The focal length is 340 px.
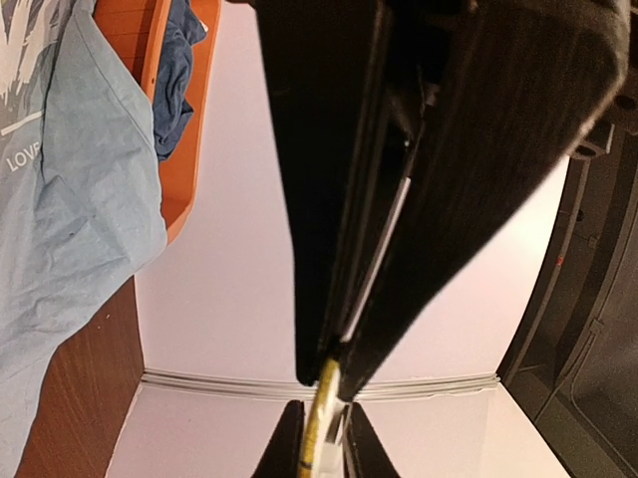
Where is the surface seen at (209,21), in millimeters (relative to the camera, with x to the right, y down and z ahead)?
(-188, -355, 460)

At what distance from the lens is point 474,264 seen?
0.714 meters

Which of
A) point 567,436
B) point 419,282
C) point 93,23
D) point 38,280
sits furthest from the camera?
point 567,436

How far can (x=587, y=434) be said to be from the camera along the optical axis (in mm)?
1472

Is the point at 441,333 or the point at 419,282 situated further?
the point at 441,333

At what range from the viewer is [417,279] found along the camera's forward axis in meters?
0.045

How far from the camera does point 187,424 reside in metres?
0.583

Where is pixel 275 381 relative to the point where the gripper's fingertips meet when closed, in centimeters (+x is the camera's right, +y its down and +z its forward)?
(-11.4, 28.5, 64.5)

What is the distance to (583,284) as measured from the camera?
6.104 feet

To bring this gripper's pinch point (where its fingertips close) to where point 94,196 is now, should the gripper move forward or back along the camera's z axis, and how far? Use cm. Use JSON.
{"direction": "forward", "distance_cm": 16.5}

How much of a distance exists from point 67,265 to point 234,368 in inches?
20.83

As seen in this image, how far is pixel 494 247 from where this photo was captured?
713 millimetres

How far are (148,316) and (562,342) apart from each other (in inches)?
98.80

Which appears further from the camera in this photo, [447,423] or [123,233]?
[447,423]

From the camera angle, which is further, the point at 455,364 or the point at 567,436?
the point at 567,436

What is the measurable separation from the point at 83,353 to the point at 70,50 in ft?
1.191

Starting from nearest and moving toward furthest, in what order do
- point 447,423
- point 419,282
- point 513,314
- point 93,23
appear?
point 419,282, point 93,23, point 447,423, point 513,314

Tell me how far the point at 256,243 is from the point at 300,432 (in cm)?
56.2

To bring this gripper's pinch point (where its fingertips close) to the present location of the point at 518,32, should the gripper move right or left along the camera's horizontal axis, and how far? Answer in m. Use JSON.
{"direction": "right", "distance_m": 0.019}

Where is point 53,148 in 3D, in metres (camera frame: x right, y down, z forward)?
(-0.246, -0.080, 0.232)

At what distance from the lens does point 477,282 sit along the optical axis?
28.94 inches

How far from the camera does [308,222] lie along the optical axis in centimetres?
4.9

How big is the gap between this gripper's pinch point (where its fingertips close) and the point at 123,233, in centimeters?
27.8

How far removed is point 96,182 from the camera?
0.840 ft

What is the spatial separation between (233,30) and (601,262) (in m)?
2.444

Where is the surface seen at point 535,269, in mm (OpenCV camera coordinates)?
(553, 86, 762)

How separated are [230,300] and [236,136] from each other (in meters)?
0.316
